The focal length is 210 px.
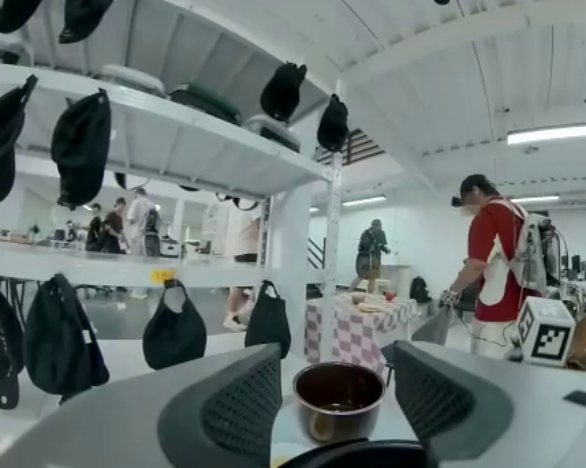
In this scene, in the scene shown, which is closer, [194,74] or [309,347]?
[194,74]

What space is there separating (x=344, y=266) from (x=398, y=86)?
413.9 centimetres

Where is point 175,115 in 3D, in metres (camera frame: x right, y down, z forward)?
(-0.328, -0.316, 0.501)

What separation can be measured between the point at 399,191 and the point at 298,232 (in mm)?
3999

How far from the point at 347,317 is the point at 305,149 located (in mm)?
996

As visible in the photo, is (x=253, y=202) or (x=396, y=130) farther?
(x=396, y=130)

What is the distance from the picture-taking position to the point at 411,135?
8.339ft

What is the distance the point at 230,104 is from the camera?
0.777 meters

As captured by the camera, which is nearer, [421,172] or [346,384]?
[346,384]

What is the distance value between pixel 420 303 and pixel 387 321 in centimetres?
323.3

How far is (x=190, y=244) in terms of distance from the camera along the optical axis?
521.2 centimetres

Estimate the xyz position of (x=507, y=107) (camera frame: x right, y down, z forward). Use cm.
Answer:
(235.3, -154.5, 134.9)

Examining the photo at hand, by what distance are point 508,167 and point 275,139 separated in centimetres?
404.6

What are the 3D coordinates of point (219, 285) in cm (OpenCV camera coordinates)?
(-20.4, 13.9, 55.6)

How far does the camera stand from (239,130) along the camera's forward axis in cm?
61.4

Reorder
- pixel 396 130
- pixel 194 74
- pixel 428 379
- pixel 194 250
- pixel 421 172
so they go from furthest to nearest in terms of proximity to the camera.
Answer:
pixel 194 250 > pixel 421 172 > pixel 396 130 > pixel 194 74 > pixel 428 379

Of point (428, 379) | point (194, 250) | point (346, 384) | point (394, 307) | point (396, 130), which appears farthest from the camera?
point (194, 250)

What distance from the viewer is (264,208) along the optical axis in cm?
133.1

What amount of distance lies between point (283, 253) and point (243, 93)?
2.950 feet

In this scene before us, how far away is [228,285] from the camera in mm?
572

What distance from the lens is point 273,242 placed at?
1.281 metres

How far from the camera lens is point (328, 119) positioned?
2.639ft

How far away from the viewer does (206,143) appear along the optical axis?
2.190 ft
